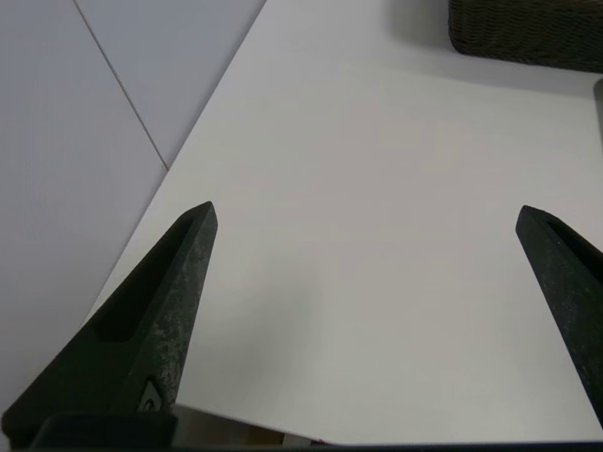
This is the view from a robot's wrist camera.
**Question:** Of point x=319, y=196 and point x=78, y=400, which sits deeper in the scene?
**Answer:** point x=319, y=196

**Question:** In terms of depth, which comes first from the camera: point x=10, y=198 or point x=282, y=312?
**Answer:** point x=10, y=198

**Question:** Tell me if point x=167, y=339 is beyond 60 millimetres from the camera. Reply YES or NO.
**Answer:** YES

